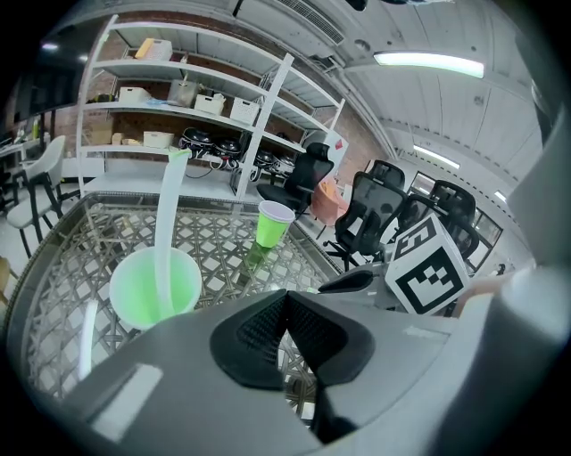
- sensor-to-pixel (391,145) distance: 2.94m
- pixel (358,229) compared to pixel (227,114), nearer: Pixel (358,229)
- pixel (285,172) z-depth: 1.77m
- true distance pixel (391,145) to pixel (358,229): 3.84m
- nearer item, pixel (360,237) vs pixel (282,109): Pixel (360,237)
- pixel (254,158) z-depth: 1.52m
- spatial distance pixel (282,109) to pixel (227,114): 0.77m
